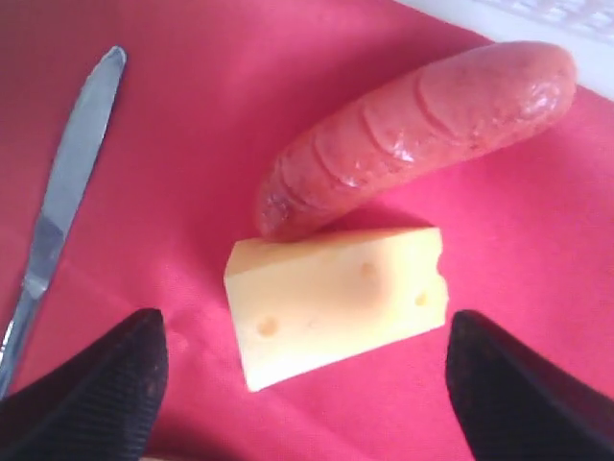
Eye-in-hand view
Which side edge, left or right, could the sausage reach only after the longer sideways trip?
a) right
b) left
b
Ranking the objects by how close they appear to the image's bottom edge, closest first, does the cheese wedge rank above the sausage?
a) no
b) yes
b
